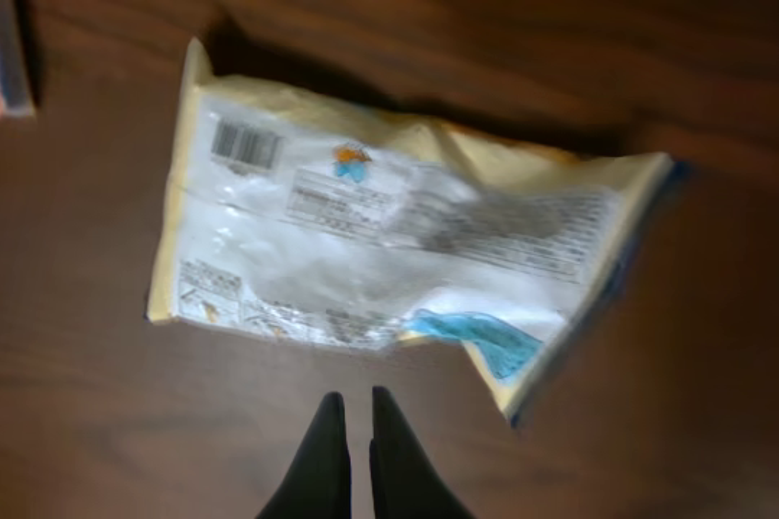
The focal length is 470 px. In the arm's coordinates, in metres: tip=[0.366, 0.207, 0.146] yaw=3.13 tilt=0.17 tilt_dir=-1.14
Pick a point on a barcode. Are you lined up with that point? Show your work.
Barcode: at (244, 144)
Spot straight below the gripper: (365, 265)
Gap right in the image: about -0.051 m
Gap up in the image: about 0.051 m
Image right, in the arm's axes = (cos(yaw), sin(yaw)) = (cos(3.13), sin(3.13)) = (-1.000, 0.012)
Image up, in the arm's axes = (-sin(yaw), cos(yaw)) = (-0.012, -1.000)
Move = gap right * image right + gap up * image up = -0.051 * (-1.000, 0.012) + 0.051 * (-0.012, -1.000) = (0.050, -0.052) m
New position = tip + move = (0.366, 0.207) + (0.050, -0.052) = (0.416, 0.155) m
Length of the move = sqrt(0.050^2 + (-0.052)^2) = 0.072 m
Lined up (within 0.02 m)? 0.072 >= 0.02, so no
